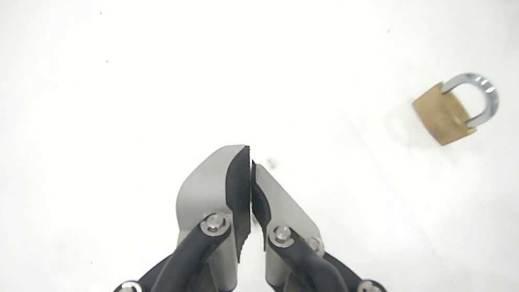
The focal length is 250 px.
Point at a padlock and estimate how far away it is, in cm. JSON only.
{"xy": [447, 121], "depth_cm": 18.6}
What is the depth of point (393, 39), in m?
0.228
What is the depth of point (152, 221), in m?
0.207
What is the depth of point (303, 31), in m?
0.234
